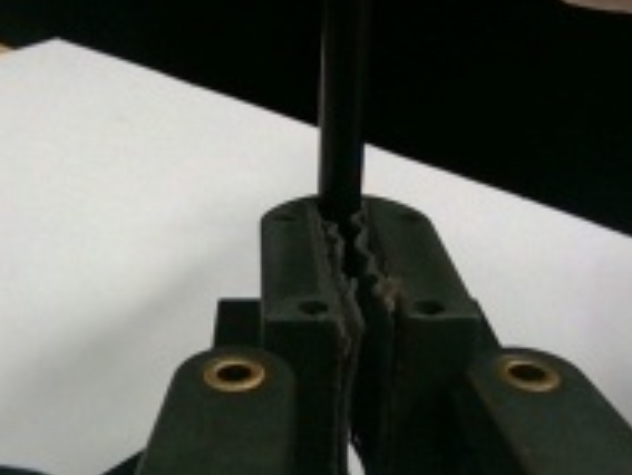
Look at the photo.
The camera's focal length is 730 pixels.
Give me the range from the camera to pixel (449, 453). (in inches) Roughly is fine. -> ~3 inches.
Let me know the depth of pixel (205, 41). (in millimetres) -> ~988 millimetres.
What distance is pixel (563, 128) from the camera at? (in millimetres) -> ~812 millimetres.
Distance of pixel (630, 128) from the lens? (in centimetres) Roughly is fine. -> ~78 centimetres.
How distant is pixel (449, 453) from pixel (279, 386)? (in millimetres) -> ~22 millimetres.
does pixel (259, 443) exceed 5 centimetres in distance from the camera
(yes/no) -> Yes.
